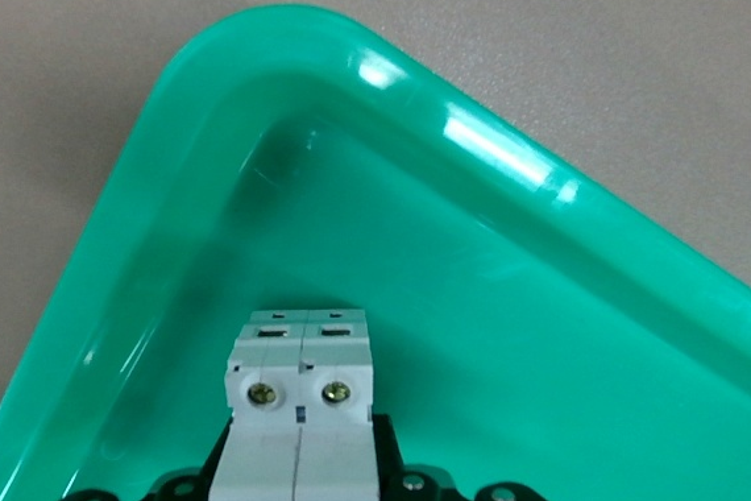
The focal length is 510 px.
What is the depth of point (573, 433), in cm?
17.3
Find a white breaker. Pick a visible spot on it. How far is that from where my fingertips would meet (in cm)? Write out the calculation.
Where the fingertips would meet: at (309, 442), depth ≈ 16.4 cm
White breaker: at (294, 488), depth ≈ 10.8 cm
Ahead = object depth - fingertip depth = 10.8 - 16.4 = -5.6 cm
Right of the fingertips ≈ 0.0 cm
Down from the fingertips ≈ -1.1 cm
Distance = √(ahead² + right² + down²) = √((-5.6)² + 0.0² + (-1.1)²) = 5.7 cm
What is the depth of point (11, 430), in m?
0.156
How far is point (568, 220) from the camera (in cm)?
13.1
